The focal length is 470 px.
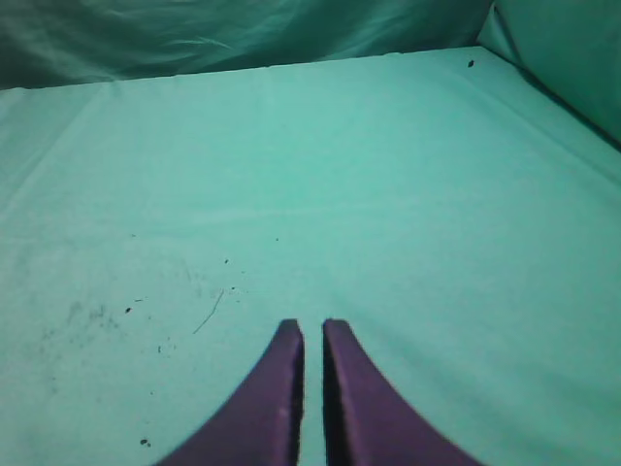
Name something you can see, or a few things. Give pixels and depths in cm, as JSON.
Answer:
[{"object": "counter", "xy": [407, 195], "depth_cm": 38.8}]

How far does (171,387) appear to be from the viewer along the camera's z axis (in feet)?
0.860

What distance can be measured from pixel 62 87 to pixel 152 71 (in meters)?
0.124

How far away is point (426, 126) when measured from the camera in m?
0.484

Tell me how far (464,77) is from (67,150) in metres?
0.459

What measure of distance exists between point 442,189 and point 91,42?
55.7cm

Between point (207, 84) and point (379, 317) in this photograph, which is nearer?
point (379, 317)

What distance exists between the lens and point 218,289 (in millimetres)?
319

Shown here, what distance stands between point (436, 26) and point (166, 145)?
421 mm

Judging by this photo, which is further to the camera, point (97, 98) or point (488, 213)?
point (97, 98)

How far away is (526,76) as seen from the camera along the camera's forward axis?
0.559 metres

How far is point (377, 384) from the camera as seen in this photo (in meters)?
0.086

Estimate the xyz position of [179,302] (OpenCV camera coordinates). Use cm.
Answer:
(-8.7, 5.7, 31.3)

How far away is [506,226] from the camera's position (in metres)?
0.347

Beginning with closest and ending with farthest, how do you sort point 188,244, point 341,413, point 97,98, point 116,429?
1. point 341,413
2. point 116,429
3. point 188,244
4. point 97,98

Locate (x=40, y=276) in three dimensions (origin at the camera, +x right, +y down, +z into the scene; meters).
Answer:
(-0.197, 0.044, 0.348)

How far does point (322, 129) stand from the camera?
49.6 cm

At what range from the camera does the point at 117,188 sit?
0.437 m
